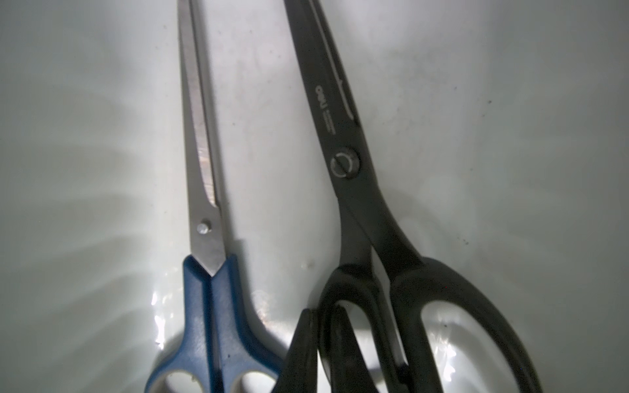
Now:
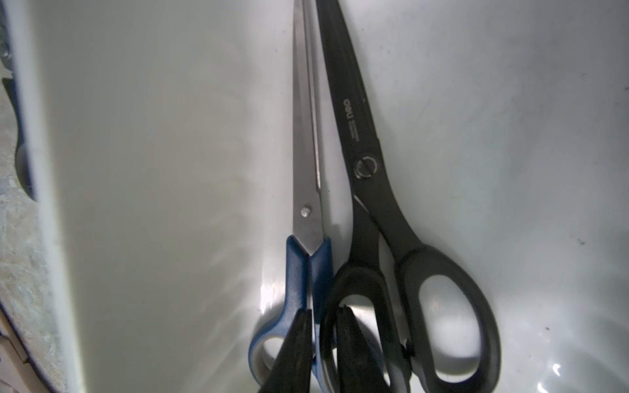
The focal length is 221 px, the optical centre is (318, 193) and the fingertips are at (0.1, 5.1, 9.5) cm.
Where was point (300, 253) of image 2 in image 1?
[200, 274]
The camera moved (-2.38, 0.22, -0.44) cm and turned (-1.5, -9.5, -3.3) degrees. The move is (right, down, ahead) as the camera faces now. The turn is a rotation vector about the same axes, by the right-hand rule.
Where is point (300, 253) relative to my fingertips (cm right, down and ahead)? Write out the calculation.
In image 1: (200, 274)
Lens distortion: small
Without the rotation = (200, 274) rotated by (1.5, 9.5, 3.3) degrees = (241, 257)
Disparity in x = 241 - 300 = -59 px
Pixels from centre = 241 - 318 = -77 px
Depth = (focal length * move right - pixels from centre * move ahead) / disparity = (221 * (-2.38) - (-77) * (-0.44)) / (-59) = (-525.98 - 33.88) / (-59) = -559.86 / (-59) = 9.5 cm
Right of the camera ~ -0.8 cm
Down from the camera ~ 2.4 cm
From the fingertips = (right, down, depth) - fingertips = (-0.8, 2.4, 9.5) - (0.1, 5.1, 9.5) = (-0.9, -2.7, 0.0) cm
Is that point where the fingertips would close? no
